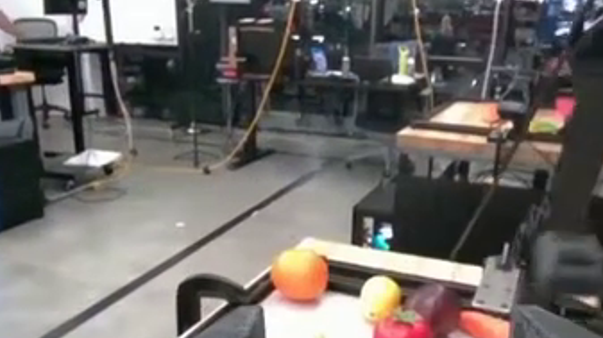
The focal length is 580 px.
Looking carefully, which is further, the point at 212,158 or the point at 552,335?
the point at 212,158

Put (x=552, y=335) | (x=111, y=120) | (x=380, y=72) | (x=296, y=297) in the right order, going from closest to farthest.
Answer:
(x=552, y=335) → (x=296, y=297) → (x=380, y=72) → (x=111, y=120)

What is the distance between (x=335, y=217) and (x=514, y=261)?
288.2cm

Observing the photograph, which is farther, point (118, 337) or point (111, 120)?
point (111, 120)

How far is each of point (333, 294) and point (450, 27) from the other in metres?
4.117

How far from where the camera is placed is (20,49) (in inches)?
150.50

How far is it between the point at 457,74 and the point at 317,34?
1156 mm

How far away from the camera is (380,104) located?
4.828 metres

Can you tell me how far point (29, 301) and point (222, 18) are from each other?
3.157m

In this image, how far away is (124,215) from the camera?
3710 millimetres

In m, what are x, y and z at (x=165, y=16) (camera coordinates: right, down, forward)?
(-1.166, -1.297, 5.252)

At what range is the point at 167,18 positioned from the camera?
5.249 metres

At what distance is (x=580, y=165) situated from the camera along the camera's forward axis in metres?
0.589

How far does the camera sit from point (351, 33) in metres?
4.795

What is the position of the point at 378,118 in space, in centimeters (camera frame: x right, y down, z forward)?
(64.5, -40.7, 487.3)

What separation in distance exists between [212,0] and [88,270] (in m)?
2.900

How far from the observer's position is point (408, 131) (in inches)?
85.29

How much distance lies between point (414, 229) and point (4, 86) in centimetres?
266.8

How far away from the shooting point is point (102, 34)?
4391 millimetres

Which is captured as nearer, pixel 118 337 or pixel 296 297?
pixel 296 297

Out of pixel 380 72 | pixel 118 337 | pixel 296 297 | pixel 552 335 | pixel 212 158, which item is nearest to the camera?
pixel 552 335

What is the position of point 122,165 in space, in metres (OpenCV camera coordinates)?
(-1.438, -0.017, 4.798)

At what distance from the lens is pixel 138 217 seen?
3.680 m
